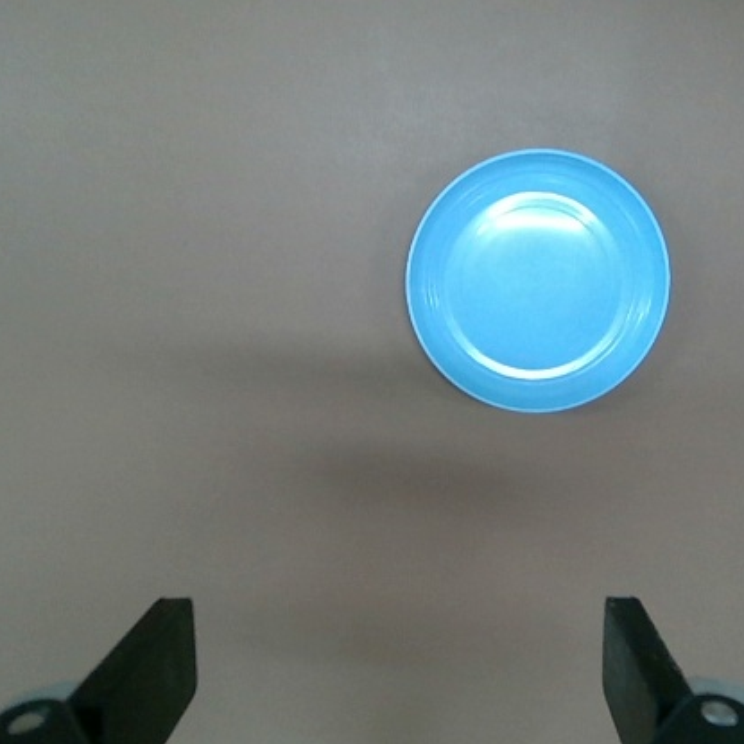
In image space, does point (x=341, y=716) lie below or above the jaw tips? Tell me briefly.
Point (x=341, y=716) appears below the jaw tips in the picture.
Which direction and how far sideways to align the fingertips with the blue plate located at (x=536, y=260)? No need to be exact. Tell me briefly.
Probably 81 mm to the right.
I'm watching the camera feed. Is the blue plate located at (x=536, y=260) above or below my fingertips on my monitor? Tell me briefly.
In the photo, the blue plate located at (x=536, y=260) is above the fingertips.
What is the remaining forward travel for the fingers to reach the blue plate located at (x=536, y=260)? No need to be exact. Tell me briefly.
The blue plate located at (x=536, y=260): 384 mm.
